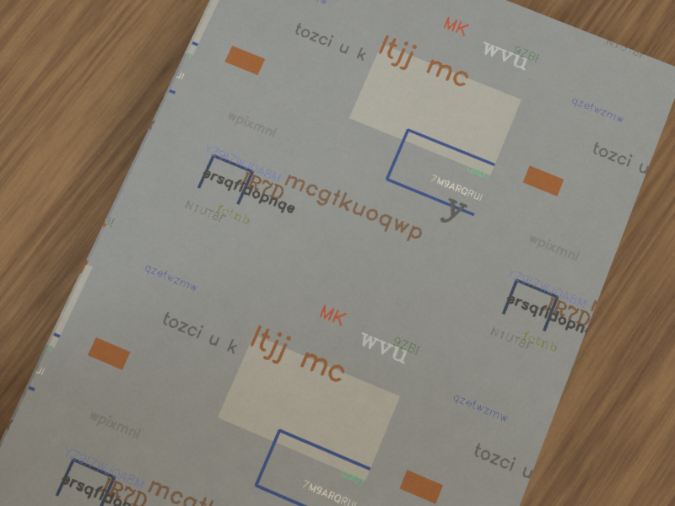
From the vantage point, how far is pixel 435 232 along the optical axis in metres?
0.333

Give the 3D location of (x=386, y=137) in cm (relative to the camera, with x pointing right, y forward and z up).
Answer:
(1.4, 33.8, 3.3)

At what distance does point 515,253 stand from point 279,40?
9.2cm

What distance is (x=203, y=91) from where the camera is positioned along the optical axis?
340mm

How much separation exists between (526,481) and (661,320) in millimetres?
69

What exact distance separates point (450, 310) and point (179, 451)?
8.4cm

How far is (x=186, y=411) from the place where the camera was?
32.2 centimetres

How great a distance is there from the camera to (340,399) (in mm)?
323

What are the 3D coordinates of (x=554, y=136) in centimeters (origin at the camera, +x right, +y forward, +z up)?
(6.2, 33.9, 3.3)

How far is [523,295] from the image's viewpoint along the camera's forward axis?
32.9cm

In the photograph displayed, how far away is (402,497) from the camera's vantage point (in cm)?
31.8

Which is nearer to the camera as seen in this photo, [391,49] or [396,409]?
[396,409]

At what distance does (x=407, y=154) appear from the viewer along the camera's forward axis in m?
0.337

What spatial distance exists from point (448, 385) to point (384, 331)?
23 millimetres

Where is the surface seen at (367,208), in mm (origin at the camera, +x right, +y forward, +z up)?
(8, 334, 13)

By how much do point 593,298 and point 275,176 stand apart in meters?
0.095

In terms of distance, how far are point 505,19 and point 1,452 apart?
0.188 meters

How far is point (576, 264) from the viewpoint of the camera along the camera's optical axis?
1.086 ft

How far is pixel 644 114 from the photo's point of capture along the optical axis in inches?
13.39
